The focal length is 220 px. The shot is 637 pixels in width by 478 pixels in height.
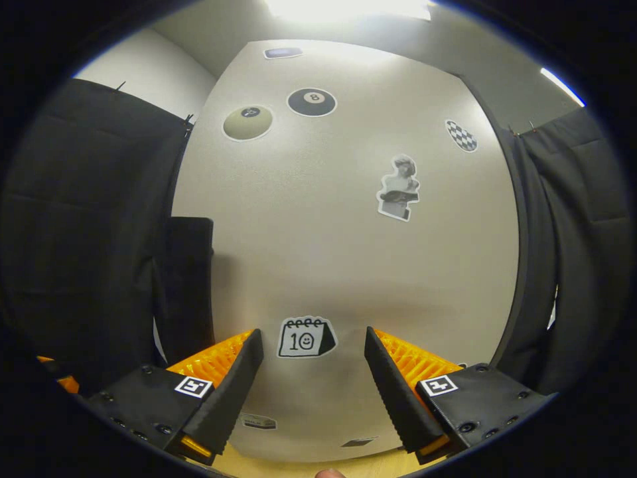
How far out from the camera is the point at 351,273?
0.499 feet

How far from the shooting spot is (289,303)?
144 millimetres

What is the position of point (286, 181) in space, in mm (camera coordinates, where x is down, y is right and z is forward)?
(-50, -24, 155)

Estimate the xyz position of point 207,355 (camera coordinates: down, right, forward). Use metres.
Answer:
(0.076, -0.064, 0.093)

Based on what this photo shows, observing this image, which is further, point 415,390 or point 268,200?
point 268,200

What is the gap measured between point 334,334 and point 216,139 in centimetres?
20.9

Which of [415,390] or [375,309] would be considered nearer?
[415,390]

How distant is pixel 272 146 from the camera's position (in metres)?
0.157

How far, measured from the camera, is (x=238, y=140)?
0.508ft

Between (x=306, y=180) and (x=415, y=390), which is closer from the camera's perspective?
(x=415, y=390)

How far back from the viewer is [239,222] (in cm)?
14.7

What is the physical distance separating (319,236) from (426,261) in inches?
3.71

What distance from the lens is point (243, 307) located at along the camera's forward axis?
14.0 centimetres

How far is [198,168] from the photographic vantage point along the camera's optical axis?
5.83 inches

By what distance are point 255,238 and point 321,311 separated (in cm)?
7.7

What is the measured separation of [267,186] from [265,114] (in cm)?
8.7

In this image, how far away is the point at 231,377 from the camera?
2.94 inches

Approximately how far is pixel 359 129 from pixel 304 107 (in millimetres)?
59

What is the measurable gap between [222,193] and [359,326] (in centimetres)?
15.7

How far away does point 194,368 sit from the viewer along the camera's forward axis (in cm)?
7.6

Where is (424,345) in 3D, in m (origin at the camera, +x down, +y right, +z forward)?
(0.109, 0.098, 0.152)
